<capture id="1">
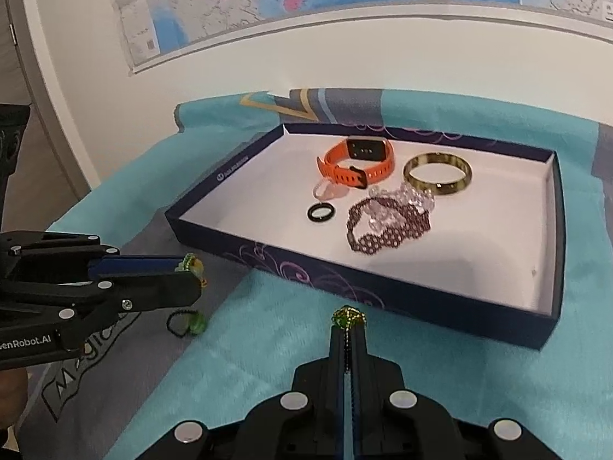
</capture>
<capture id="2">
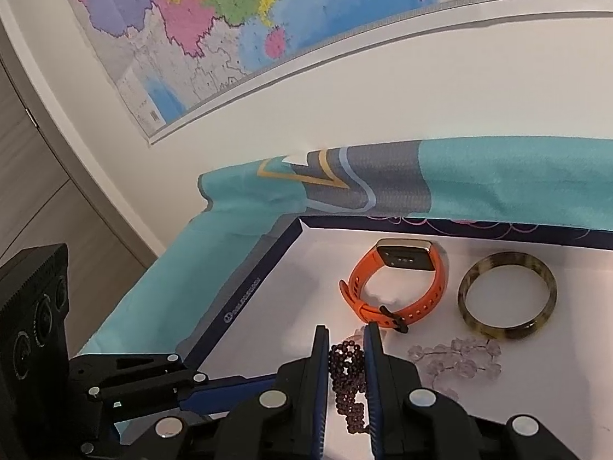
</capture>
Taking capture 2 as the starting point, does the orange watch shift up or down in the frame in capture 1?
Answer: up
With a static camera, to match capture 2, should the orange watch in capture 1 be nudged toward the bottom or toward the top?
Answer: toward the bottom
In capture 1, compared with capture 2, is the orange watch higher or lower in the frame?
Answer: higher
